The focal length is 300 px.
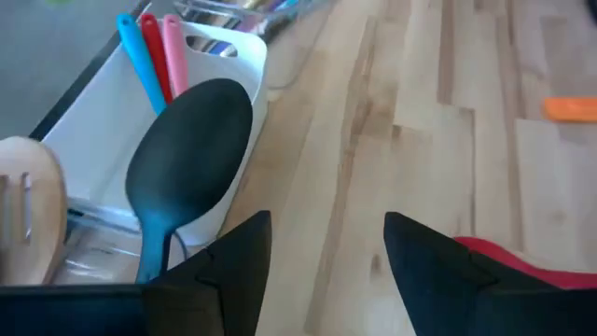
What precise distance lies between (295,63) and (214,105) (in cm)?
22.0

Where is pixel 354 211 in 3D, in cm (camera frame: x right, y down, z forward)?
(5.1, 3.8, 28.6)

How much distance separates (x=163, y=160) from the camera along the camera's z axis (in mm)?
171

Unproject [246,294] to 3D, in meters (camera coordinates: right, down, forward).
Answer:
(-0.014, 0.031, 0.076)

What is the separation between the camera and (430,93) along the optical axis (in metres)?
0.353

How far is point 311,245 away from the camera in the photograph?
272 millimetres

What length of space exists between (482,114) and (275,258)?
276 millimetres

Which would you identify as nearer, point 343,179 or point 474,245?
point 474,245

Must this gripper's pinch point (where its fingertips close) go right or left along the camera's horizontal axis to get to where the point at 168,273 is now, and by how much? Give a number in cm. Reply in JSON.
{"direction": "left", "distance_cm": 3.9}

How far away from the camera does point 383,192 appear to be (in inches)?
11.59

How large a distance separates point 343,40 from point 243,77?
156mm

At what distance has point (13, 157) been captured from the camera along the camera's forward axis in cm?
17.6

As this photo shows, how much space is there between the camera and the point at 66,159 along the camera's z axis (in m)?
0.248

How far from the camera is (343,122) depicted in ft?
1.099

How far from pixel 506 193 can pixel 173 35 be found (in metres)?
0.355

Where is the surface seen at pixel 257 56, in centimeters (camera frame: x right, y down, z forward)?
(-4.1, -10.9, 28.7)

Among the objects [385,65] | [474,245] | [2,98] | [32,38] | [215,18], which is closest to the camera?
[474,245]

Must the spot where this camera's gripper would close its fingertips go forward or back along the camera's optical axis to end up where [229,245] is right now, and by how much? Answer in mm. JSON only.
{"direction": "back", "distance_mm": 32}

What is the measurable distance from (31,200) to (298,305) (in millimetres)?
196

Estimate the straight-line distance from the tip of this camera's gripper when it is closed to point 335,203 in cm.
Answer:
18.3

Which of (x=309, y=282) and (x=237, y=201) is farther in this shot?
(x=237, y=201)

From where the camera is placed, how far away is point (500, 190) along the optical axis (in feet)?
0.964

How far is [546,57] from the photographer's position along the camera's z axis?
1.239 ft

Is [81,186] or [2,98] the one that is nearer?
[81,186]

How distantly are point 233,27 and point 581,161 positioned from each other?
1.422 ft

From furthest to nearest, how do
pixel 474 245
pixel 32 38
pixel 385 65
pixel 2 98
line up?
pixel 32 38 > pixel 2 98 > pixel 385 65 > pixel 474 245

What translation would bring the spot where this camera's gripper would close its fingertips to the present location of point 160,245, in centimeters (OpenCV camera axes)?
(-8.8, 2.2, 5.8)
